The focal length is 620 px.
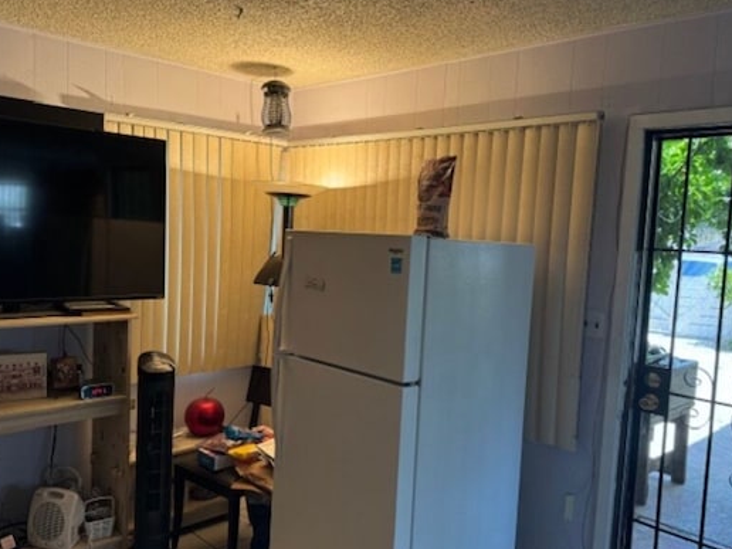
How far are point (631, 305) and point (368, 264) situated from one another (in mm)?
1068

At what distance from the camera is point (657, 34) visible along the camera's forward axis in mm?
2313

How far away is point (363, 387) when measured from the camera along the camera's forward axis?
2.15m

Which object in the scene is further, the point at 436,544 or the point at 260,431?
the point at 260,431

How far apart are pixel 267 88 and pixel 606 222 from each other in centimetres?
195

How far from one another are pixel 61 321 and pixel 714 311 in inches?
101

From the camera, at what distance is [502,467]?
244 cm

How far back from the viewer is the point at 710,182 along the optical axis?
226 cm

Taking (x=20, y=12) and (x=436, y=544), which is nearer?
(x=436, y=544)

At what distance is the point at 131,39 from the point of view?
9.61 ft

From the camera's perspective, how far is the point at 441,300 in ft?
6.96

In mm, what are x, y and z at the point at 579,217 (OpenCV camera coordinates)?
(852, -226, 2455)

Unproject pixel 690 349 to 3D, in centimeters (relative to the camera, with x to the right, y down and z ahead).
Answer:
(124, 29, 232)

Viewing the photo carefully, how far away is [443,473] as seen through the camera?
86.1 inches

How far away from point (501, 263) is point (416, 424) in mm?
694

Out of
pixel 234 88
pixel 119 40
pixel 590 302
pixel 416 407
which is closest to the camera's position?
pixel 416 407

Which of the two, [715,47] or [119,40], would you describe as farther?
[119,40]

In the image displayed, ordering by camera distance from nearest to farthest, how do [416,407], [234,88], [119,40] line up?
[416,407]
[119,40]
[234,88]

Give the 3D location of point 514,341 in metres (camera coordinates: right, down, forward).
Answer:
(0.59, 0.26, 2.43)

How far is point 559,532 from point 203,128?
2650 mm

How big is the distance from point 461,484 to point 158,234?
1.76 m

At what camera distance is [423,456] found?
211 centimetres

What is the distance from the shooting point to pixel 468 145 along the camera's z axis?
9.27 feet
